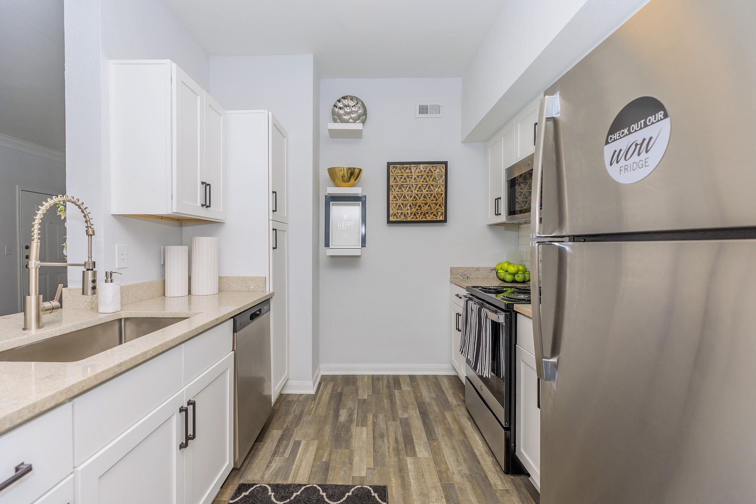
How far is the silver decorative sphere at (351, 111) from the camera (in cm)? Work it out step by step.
Opposite edges: (331, 109), (366, 109)
Real span ~ 32.0 cm
Span in the image = 366 - 331 = 35 px
Focal length ~ 360 px
Distance = focal length * real span / span in the image = 360 * 32.0 / 35 = 329.1 cm
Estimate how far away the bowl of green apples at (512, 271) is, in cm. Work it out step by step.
Opposite edges: (496, 272), (530, 273)
Real span ~ 28.7 cm
Span in the image = sqrt((530 - 496)**2 + (273 - 272)**2) = 34 px
Distance = focal length * real span / span in the image = 360 * 28.7 / 34 = 303.9 cm
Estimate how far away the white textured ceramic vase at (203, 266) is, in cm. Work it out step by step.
Opposite edges: (204, 236), (204, 295)
Real span ~ 39.0 cm
Span in the image = 295 - 236 = 59 px
Distance = focal length * real span / span in the image = 360 * 39.0 / 59 = 238.0 cm
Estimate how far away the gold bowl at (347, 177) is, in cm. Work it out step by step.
Opposite edges: (327, 170), (362, 170)
Real span ~ 31.8 cm
Span in the image = 362 - 327 = 35 px
Distance = focal length * real span / span in the image = 360 * 31.8 / 35 = 327.1 cm
